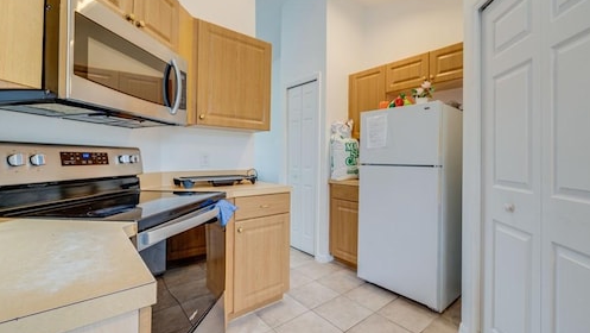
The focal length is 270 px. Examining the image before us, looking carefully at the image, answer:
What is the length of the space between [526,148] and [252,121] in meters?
1.67

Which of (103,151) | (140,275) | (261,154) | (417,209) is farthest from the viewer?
(261,154)

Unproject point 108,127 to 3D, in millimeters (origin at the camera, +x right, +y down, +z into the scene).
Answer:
(-1032, -220, 1650)

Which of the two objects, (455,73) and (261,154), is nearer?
(455,73)

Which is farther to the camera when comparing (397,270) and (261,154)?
(261,154)

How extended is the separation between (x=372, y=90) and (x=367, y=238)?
1.51 meters

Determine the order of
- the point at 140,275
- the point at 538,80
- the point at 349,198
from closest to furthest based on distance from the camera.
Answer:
the point at 140,275 < the point at 538,80 < the point at 349,198

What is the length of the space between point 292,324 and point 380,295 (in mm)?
769

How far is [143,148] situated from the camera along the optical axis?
1.85 meters

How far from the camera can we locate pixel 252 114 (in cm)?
208

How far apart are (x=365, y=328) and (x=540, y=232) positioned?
116 centimetres

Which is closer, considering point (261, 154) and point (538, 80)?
point (538, 80)

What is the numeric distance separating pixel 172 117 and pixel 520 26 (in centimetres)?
178

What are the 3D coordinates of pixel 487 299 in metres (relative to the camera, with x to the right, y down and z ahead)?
(1.03, 0.70, 1.37)

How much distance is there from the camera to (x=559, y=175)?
0.93m

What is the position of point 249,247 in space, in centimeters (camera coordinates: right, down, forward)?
(-27, 51, 177)

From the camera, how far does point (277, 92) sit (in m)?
5.02

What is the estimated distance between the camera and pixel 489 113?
134cm

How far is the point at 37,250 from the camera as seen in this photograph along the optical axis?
2.26ft

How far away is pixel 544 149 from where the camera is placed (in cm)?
99

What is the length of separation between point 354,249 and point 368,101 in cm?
151

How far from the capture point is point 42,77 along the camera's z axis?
1.03 m

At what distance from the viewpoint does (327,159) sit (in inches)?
110
